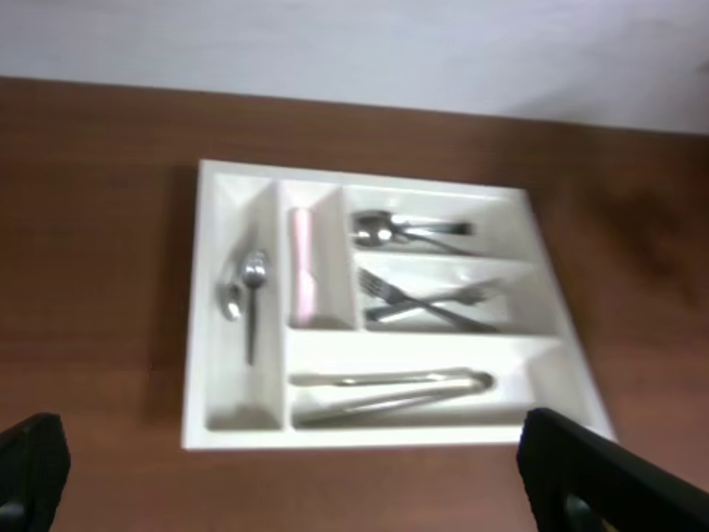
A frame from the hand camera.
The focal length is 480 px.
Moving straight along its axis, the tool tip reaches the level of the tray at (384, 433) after 0.268 m.
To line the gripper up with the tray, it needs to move 0.083 m right.
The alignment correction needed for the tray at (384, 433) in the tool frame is 0.083 m right and 0.270 m down.
